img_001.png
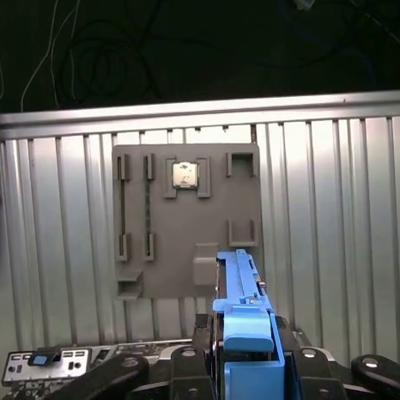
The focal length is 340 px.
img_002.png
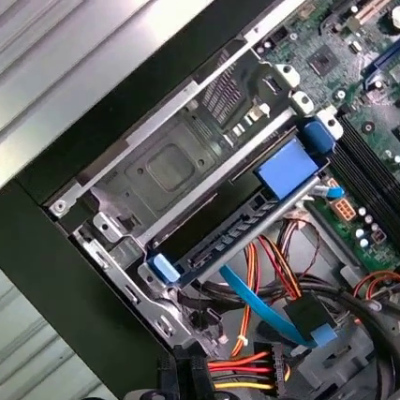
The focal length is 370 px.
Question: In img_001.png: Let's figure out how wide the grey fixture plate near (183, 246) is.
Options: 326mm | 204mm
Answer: 204mm

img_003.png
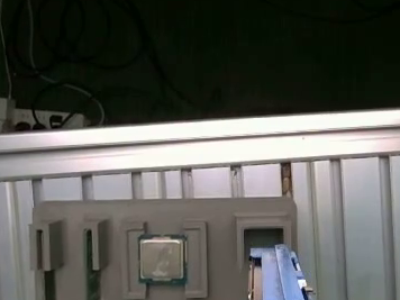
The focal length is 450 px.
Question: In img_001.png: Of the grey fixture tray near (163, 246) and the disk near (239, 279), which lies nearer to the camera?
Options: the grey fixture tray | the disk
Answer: the disk

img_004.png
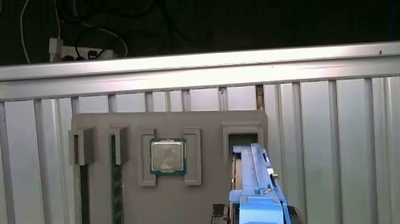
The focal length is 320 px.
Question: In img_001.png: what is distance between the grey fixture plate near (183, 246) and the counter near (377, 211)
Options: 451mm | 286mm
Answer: 286mm

